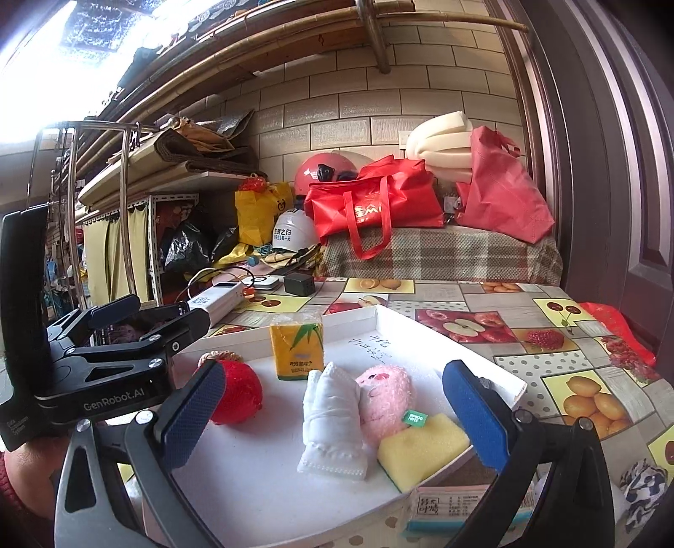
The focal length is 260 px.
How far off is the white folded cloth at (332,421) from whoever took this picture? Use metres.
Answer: Roughly 0.154 metres
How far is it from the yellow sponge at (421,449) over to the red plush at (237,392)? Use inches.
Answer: Roughly 5.8 inches
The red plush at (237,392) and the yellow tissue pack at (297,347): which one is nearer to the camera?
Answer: The red plush
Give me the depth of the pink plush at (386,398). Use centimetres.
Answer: Roughly 17.7 centimetres
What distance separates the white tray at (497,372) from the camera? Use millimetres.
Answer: Roughly 202 millimetres
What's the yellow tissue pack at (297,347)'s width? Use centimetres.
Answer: Roughly 5.3 centimetres
